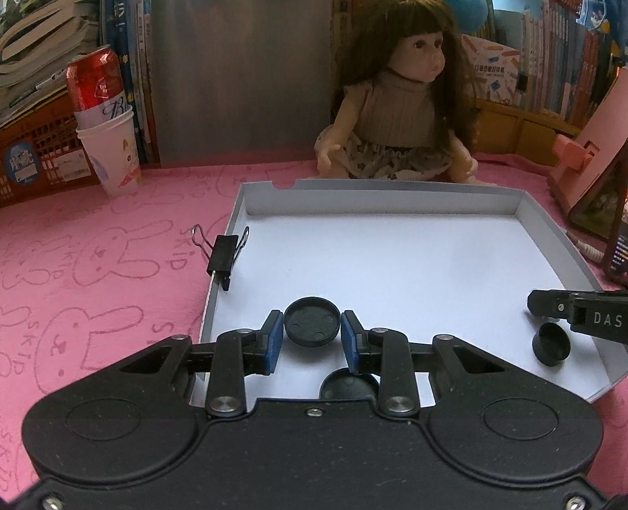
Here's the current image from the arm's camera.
Question: Compute the norm of the vector from pixel <531, 100> to pixel <361, 287>. [millimetres] No need to be exact.
Answer: Around 456 mm.

Question: Would pixel <291, 17> be more than 450 mm from the camera in this shot?
Answer: No.

Question: does the camera sit more than 430 mm from pixel <97, 330>
Answer: No.

Question: Estimate the distance between the camera and pixel <238, 15>. [millimetres] No need to be exact.
Answer: Around 265 mm.

